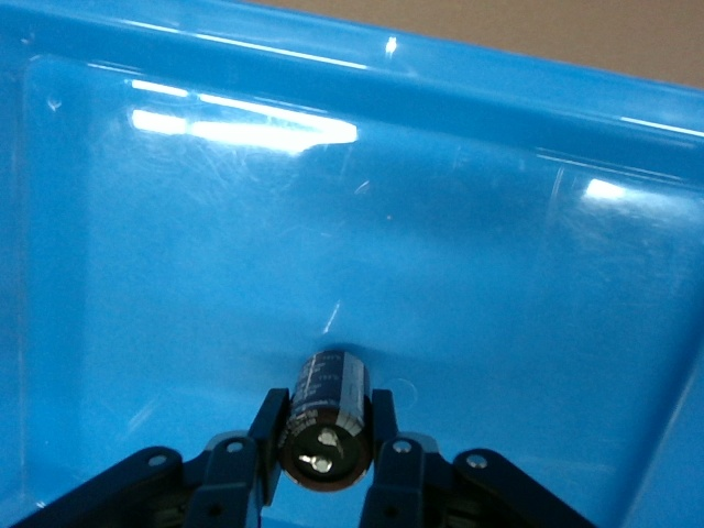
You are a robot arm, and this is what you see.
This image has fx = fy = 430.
**Question:** Which sits further from the lens, point (x=633, y=191) or point (x=472, y=435)? Use a full sentence.
**Answer:** Of point (x=472, y=435) and point (x=633, y=191), the more distant from the viewpoint is point (x=472, y=435).

**Question:** Which is the closer of the two, point (x=84, y=21) or point (x=230, y=351)? Use a full sentence.
**Answer:** Looking at point (x=84, y=21) and point (x=230, y=351), what sits nearer the lens is point (x=84, y=21).

**Question:** What's the depth to point (x=41, y=375)? Use a full sentence.
**Answer:** From the lens, point (x=41, y=375) is about 19.4 centimetres away.

**Question:** how far is it point (x=658, y=492) to point (x=84, y=21)
Use a full sentence.
**Answer:** The real-world distance between point (x=658, y=492) and point (x=84, y=21) is approximately 28.8 centimetres.

**Question:** If I drew a straight line from point (x=41, y=375) to point (x=472, y=435), how long would it be? Use a full sentence.
**Answer:** The direct distance between point (x=41, y=375) and point (x=472, y=435) works out to 19.7 centimetres.

**Question:** Please report the distance between the lens and point (x=77, y=242). Use a full sentence.
**Answer:** Measured from the camera, point (x=77, y=242) is 17.6 centimetres away.

**Question:** Point (x=633, y=191) to point (x=230, y=351), how far? Use a full sentence.
**Answer:** Measured point to point, point (x=633, y=191) and point (x=230, y=351) are 17.2 centimetres apart.

